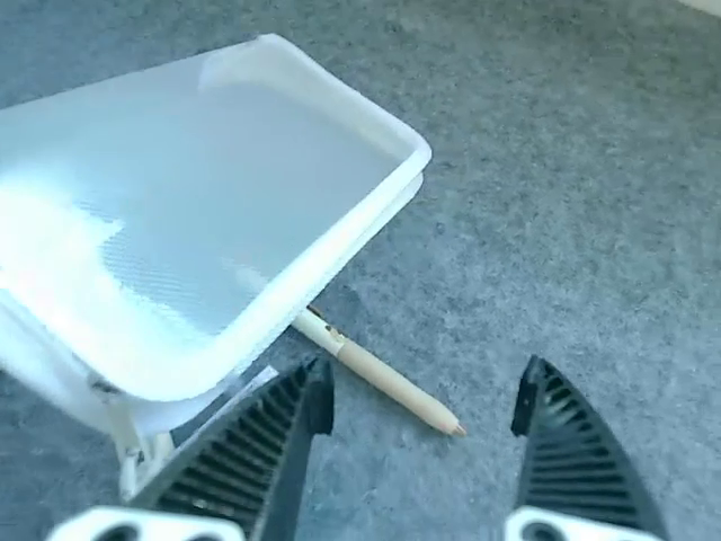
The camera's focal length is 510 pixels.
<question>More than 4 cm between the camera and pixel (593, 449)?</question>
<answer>yes</answer>
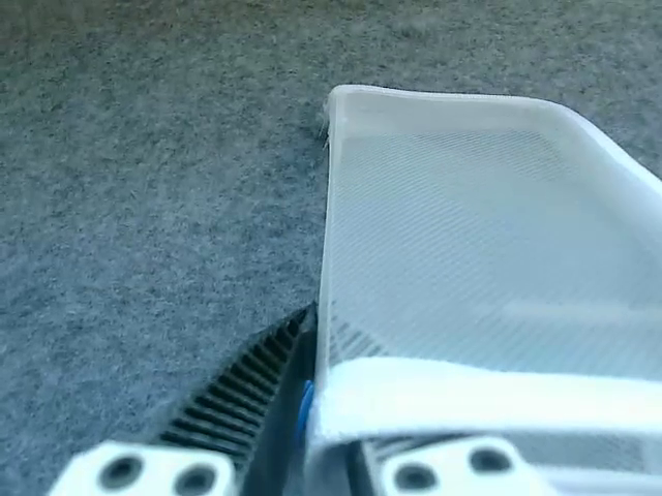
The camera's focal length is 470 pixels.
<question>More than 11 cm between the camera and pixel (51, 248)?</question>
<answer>yes</answer>
